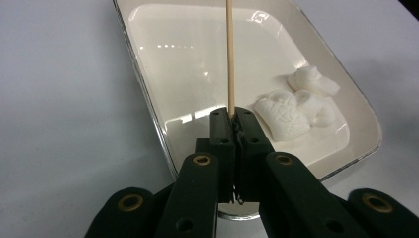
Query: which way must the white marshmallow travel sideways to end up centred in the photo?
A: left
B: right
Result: A
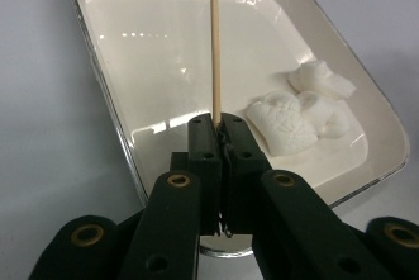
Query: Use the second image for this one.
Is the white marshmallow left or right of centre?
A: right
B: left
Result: A
